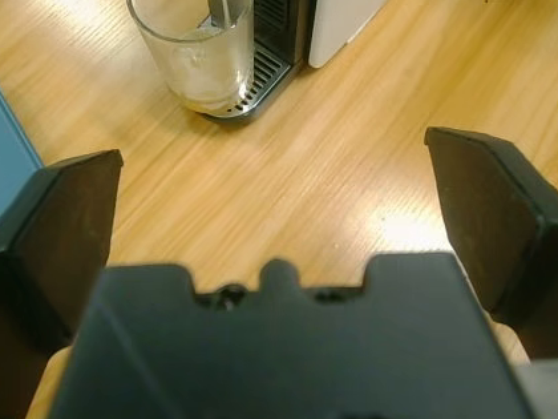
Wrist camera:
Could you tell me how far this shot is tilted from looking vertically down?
16 degrees.

